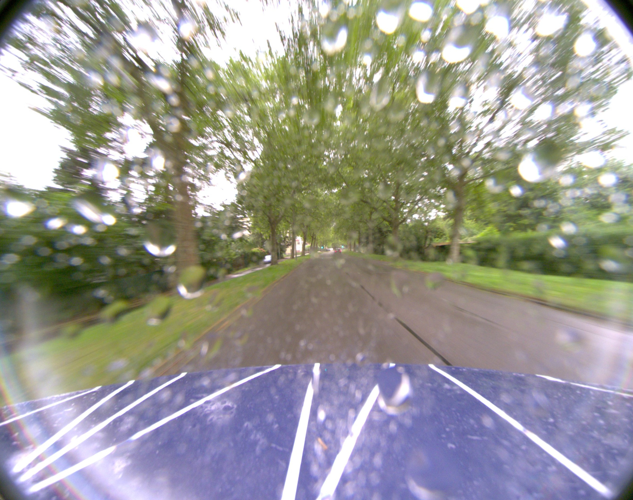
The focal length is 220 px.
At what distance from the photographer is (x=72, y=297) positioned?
972 cm

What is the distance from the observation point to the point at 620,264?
9.97 m

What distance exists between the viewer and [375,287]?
903 centimetres

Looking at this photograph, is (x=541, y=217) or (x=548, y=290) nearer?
(x=548, y=290)

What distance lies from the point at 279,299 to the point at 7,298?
8.72 metres

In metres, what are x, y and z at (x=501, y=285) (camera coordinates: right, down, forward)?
(5.89, 1.04, 7.11)

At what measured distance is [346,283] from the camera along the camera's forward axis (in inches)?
402

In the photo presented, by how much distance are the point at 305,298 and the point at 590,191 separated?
67728mm

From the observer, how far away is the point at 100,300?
1012cm

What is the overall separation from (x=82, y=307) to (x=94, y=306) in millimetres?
490

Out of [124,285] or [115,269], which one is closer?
[115,269]

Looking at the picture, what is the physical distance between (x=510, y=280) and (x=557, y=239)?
857 cm

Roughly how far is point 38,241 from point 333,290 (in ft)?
34.1

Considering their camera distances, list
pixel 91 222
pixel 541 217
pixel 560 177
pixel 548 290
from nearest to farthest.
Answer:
pixel 548 290
pixel 91 222
pixel 560 177
pixel 541 217

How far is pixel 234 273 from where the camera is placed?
26.2m

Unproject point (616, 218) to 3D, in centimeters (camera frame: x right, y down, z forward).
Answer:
(1922, -216, 1430)

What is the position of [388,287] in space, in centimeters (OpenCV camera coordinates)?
(284, 139, 890)

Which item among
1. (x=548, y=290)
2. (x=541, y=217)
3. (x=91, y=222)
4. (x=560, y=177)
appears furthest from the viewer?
(x=541, y=217)

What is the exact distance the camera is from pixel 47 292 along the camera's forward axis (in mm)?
8375

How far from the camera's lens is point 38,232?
28.0ft

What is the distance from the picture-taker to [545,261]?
1335 cm

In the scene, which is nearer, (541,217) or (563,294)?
(563,294)

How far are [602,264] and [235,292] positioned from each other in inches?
663
